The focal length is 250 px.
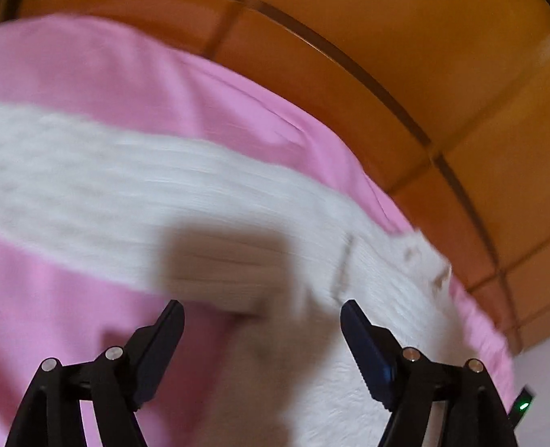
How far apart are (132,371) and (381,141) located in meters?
0.42

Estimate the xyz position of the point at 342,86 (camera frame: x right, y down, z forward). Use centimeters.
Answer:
(10.5, -21.0, 32.8)

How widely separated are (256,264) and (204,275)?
0.117 feet

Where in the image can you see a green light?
[522, 407]

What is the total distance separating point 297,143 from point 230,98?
104mm

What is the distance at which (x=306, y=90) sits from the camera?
1.142 ft

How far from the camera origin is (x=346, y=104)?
1.133ft

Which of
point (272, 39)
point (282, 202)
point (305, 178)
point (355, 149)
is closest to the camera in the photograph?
point (282, 202)

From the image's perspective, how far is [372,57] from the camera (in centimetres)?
28.2

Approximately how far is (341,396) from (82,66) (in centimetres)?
41.0

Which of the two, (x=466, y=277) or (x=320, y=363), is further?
(x=466, y=277)

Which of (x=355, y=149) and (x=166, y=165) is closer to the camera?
(x=166, y=165)

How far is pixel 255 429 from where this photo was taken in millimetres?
103

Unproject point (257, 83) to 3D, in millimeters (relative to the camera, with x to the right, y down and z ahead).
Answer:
(-25, -230, 359)

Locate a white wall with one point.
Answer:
(544,378)

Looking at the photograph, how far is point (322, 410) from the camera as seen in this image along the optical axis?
12.6cm

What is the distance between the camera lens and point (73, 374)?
5.0 centimetres

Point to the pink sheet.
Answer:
(39, 314)

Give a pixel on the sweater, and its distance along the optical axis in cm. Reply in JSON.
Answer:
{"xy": [140, 196], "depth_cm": 13.6}

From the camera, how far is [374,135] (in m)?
0.36

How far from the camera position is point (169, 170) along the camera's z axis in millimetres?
153
